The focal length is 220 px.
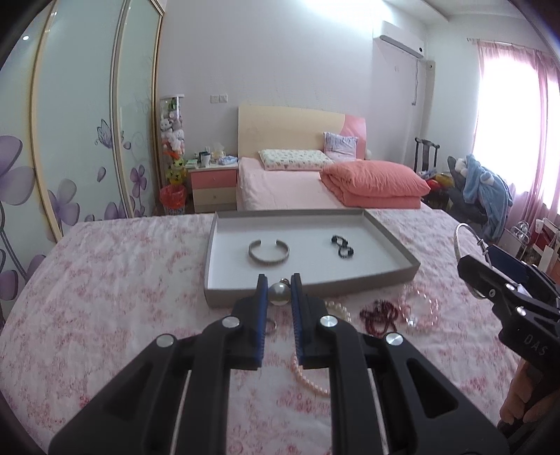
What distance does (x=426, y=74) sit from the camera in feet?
6.589

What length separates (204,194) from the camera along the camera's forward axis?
1.956 m

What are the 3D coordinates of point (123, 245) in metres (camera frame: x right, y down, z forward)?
(-0.307, 0.034, 0.343)

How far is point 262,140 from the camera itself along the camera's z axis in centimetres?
209.3

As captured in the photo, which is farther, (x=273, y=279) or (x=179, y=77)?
(x=179, y=77)

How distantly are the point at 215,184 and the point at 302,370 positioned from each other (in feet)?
6.355

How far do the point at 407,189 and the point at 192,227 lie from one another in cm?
137.7

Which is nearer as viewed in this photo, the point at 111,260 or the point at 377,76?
the point at 111,260

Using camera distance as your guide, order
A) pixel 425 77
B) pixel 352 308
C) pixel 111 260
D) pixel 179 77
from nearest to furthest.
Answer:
1. pixel 352 308
2. pixel 111 260
3. pixel 179 77
4. pixel 425 77

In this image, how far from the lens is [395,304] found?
26.7 centimetres

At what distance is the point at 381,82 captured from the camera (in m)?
2.047

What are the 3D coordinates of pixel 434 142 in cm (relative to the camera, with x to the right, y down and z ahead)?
(219.0, -120.4, 226.6)

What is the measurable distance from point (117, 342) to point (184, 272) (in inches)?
6.00

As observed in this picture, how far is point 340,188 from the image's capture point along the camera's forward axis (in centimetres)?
143.0

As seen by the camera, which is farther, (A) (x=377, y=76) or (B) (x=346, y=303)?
(A) (x=377, y=76)

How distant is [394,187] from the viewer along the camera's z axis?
124.4cm

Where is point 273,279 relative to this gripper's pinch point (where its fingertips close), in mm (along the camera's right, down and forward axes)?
(-9, 39, 175)

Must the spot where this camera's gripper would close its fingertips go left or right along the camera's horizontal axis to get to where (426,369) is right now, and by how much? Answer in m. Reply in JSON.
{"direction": "right", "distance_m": 0.045}

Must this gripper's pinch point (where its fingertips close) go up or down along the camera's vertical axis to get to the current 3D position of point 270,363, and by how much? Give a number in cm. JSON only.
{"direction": "down", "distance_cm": 10.7}

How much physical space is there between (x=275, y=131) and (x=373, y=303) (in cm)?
213.0

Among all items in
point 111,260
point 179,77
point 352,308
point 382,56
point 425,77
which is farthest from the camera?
point 425,77

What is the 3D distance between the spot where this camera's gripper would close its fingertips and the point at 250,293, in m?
0.127

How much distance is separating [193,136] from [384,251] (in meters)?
2.183

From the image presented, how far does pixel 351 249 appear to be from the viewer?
14.50 inches

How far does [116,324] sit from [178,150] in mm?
2010

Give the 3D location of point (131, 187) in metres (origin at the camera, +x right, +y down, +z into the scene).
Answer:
(-1.161, -0.320, 1.380)

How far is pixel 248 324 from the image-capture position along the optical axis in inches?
2.91
